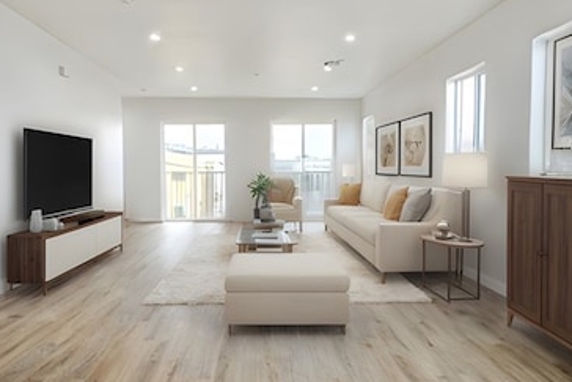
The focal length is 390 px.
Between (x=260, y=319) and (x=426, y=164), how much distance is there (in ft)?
11.3

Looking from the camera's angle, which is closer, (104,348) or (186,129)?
(104,348)

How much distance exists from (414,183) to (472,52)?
6.79 ft

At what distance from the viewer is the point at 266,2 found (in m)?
3.41

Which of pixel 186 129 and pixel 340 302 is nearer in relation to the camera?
pixel 340 302

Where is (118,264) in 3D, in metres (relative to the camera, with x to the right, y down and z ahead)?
(-2.08, 0.90, 4.74)

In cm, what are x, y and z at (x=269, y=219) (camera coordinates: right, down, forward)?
(-25, 38, 542)

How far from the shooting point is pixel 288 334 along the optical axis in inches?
115

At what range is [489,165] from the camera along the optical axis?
156 inches

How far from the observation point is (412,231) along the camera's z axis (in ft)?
13.5

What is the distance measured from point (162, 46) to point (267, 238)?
265cm

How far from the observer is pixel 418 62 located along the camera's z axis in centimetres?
553

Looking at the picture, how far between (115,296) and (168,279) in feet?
2.10

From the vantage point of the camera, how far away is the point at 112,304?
3.40 metres

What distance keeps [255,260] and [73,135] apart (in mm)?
2918

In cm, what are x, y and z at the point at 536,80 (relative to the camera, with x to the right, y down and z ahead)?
(204, -91, 331)

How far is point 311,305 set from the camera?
9.46 ft

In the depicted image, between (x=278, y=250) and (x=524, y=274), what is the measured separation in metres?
2.66

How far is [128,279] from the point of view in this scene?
164 inches

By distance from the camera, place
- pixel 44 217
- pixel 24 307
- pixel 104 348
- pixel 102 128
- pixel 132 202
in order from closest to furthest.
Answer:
pixel 104 348
pixel 24 307
pixel 44 217
pixel 102 128
pixel 132 202

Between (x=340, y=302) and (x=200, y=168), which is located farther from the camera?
(x=200, y=168)

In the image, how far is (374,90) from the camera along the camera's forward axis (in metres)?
7.55

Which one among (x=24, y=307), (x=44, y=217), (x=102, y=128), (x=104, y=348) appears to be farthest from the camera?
(x=102, y=128)
